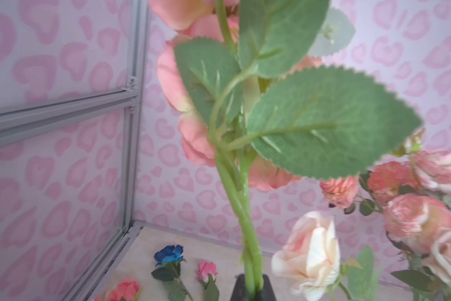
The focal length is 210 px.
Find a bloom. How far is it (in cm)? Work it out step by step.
Pixel: (307, 259)
Opposite edges: (295, 280), (334, 224)
Apparent size = sqrt((334 - 295)^2 + (280 - 224)^2) = 68 px
True size ≈ 6.7 cm
Distance from the camera = focal length * true size / apparent size = 210 * 6.7 / 68 = 20.7 cm
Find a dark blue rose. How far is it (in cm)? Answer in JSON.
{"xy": [171, 252], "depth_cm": 56.7}
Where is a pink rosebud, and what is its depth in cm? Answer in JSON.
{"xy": [340, 190], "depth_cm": 34.6}
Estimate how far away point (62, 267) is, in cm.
47.0
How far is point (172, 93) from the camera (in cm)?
7.6
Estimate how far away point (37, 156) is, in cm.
33.8
